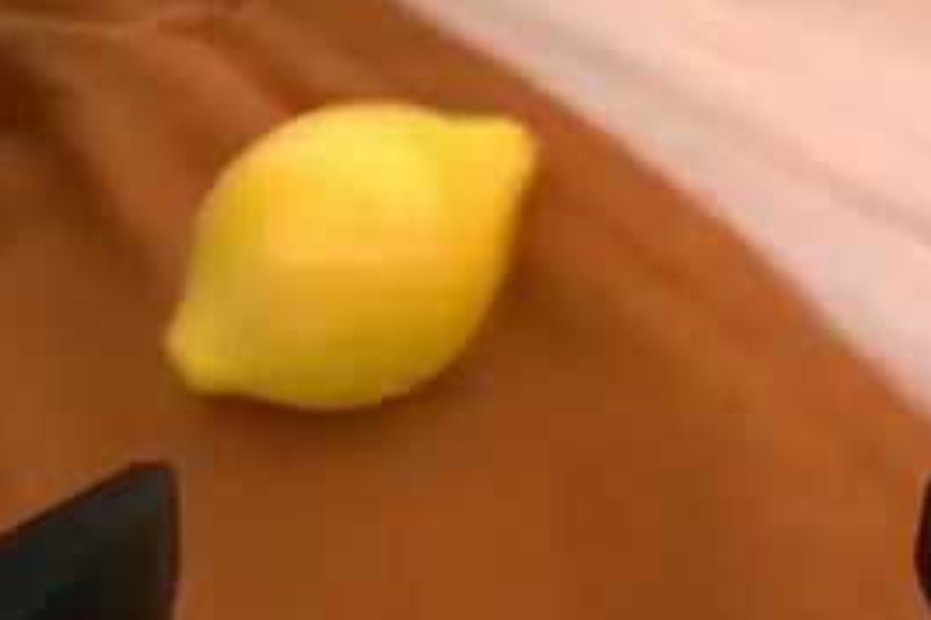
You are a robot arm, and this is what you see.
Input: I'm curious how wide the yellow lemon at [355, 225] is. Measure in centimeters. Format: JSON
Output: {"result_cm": 4.5}
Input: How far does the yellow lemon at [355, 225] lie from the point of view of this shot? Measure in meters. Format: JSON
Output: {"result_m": 0.160}
